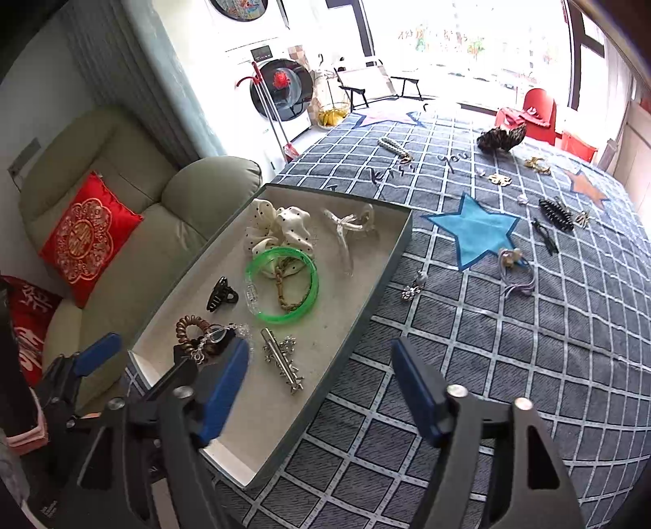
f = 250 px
The pearl strip at [393, 149] lies at a distance from the silver charm at [413, 291] of about 11 in.
By my estimate, the silver clip at [283, 364] is 8 in from the camera.
The estimated depth of the silver charm at [413, 291] from the camera is 9 in.
In camera coordinates, the dark scrunchie at [503, 138] has a depth of 12 in.
The spot at pixel [252, 159] has a depth from the camera of 45 in.
Of the two, the spot at pixel [496, 359] and the pearl strip at [393, 149], the one nearest the camera is the spot at pixel [496, 359].
